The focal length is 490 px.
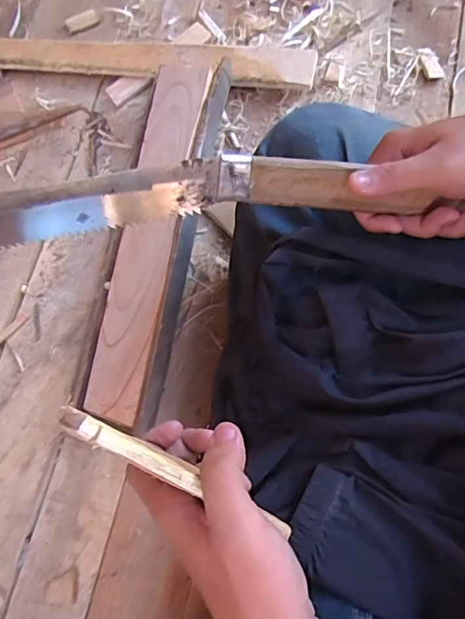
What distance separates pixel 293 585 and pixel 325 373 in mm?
145

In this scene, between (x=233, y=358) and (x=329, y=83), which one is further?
(x=329, y=83)

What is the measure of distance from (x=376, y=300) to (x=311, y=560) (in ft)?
0.560

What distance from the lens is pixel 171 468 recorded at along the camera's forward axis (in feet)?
0.718

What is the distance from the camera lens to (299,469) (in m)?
0.338

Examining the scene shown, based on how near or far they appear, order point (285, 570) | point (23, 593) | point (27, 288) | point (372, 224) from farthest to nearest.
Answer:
point (27, 288) > point (23, 593) > point (372, 224) > point (285, 570)

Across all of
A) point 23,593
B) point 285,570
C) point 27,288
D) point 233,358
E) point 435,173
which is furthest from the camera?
point 27,288

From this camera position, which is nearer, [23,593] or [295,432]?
[295,432]

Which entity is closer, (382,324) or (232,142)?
(382,324)

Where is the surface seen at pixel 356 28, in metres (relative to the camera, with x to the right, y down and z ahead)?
(0.159, -0.361, 0.627)

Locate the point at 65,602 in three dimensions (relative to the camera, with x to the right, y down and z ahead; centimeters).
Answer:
(-15.2, 26.6, 44.3)

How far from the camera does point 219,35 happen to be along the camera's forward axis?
2.041 ft

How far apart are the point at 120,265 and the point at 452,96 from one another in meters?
0.453

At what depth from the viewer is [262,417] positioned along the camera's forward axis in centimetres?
37.2

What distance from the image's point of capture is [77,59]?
0.603 m

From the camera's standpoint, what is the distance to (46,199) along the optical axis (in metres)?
0.297

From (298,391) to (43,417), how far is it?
28.7cm

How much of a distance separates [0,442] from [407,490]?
0.388 metres

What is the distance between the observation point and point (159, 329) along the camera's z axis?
1.491ft

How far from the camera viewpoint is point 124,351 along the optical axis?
46.1 cm

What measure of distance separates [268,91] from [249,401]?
406 mm

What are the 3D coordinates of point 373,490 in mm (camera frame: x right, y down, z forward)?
(89, 114, 308)

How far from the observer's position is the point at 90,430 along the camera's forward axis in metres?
0.202
